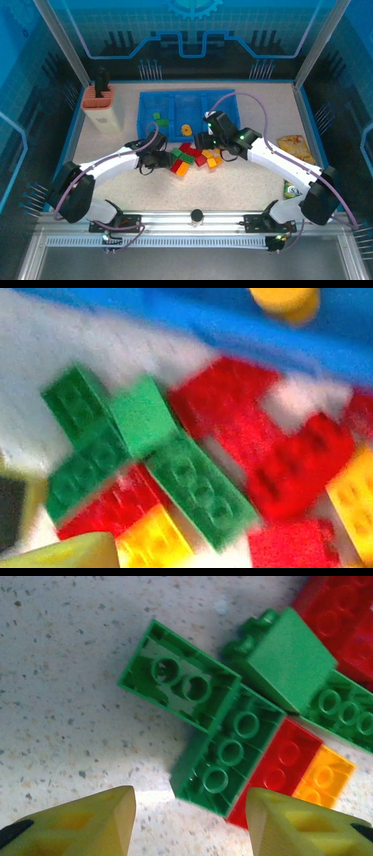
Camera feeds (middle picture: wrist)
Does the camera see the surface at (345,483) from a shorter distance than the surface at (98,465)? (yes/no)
yes
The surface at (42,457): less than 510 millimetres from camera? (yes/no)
yes
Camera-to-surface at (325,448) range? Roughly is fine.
234 millimetres
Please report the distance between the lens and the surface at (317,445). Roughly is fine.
238 millimetres
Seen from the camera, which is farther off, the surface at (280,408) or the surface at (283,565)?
the surface at (280,408)
